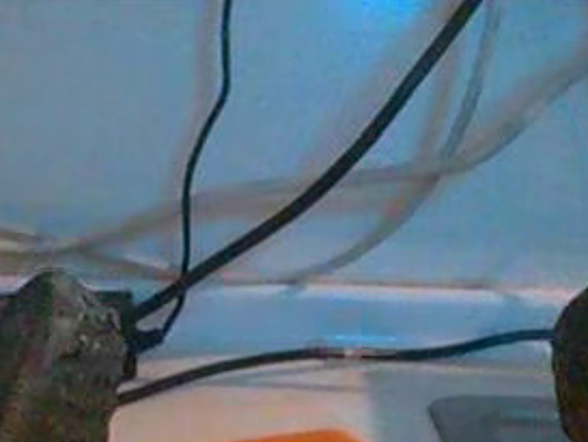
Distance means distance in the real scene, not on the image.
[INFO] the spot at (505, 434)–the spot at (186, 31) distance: 24.2 centimeters
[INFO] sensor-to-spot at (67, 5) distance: 42.9 centimeters
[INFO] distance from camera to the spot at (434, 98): 44.9 centimeters
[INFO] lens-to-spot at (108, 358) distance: 9.7 centimeters
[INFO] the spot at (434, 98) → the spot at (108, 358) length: 37.2 centimeters
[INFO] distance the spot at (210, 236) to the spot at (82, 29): 12.2 centimeters
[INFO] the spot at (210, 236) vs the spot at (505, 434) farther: The spot at (210, 236)
